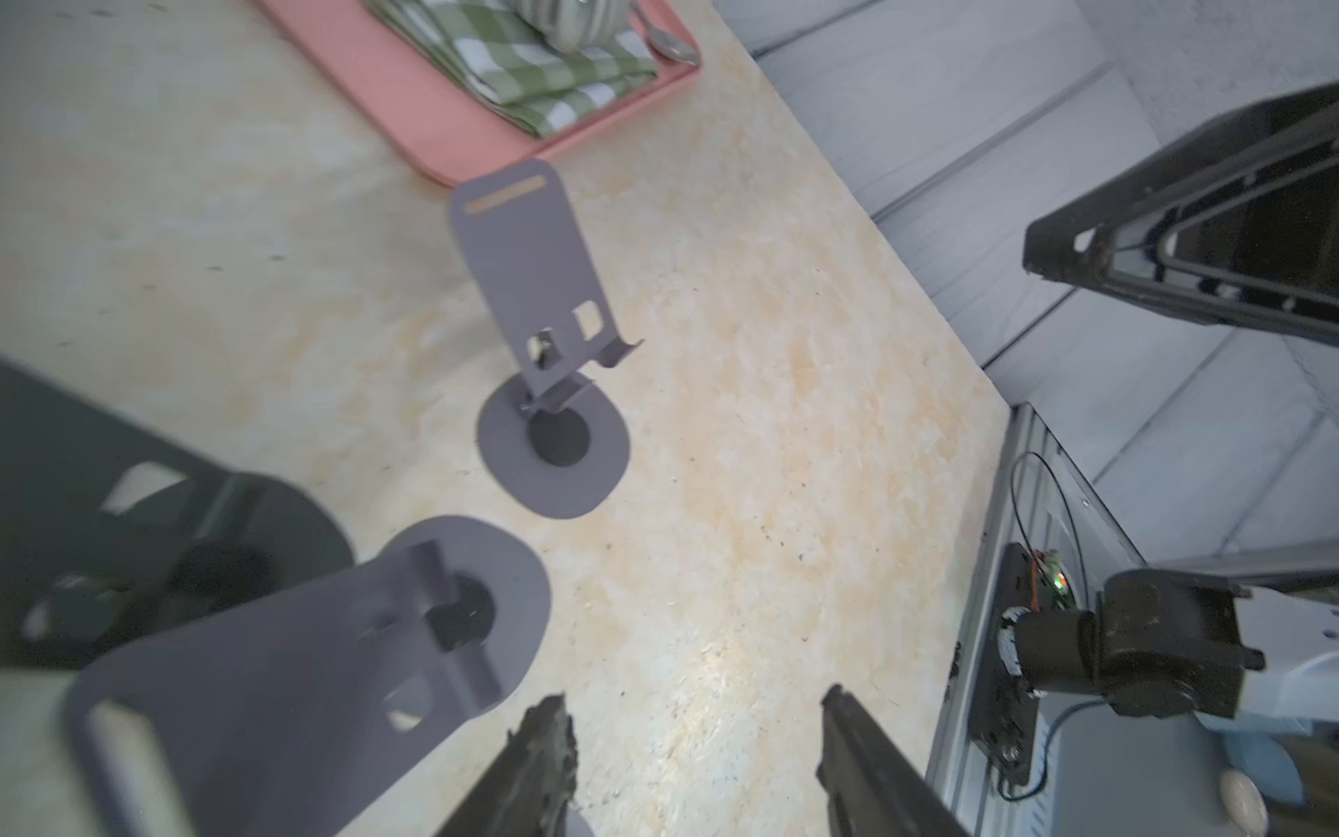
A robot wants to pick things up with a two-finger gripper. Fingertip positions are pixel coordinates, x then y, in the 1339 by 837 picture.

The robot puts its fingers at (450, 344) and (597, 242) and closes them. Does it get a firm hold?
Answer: Yes

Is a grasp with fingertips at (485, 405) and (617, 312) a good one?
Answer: Yes

